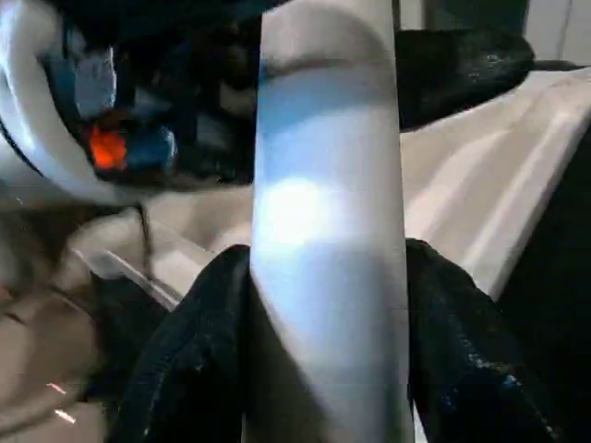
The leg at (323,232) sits 83mm from the camera.
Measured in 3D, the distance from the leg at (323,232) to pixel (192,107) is 66mm.
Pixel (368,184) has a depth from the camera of 86mm.
